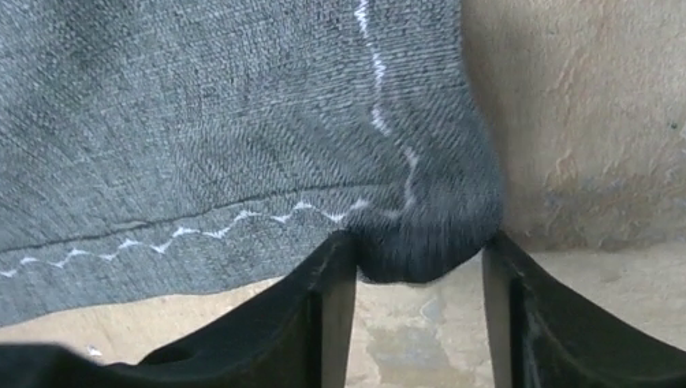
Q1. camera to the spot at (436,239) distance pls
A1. Around 14.8 cm.

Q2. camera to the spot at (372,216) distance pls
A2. Around 15.1 cm.

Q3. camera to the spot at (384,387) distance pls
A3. Around 19.4 cm.

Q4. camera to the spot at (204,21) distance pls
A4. Around 14.1 cm.

